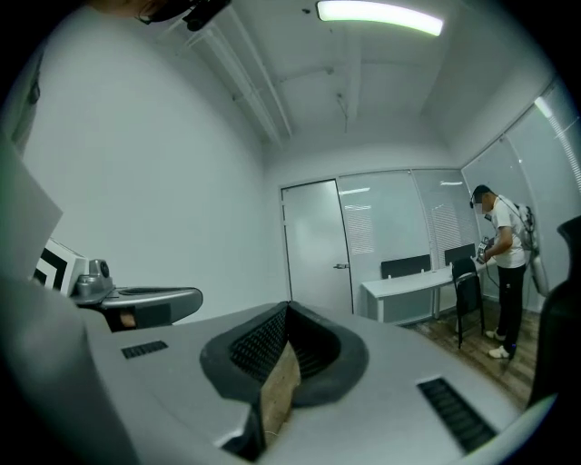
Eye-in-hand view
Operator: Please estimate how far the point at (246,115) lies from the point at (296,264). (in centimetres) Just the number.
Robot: 258.2
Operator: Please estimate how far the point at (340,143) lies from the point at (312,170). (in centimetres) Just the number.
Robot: 72.2
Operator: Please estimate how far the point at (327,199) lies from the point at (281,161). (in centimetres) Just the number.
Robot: 109.6
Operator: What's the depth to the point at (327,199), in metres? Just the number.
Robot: 2.021
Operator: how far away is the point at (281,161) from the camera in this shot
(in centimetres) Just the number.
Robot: 230.1
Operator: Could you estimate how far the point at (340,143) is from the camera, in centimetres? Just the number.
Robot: 204.5
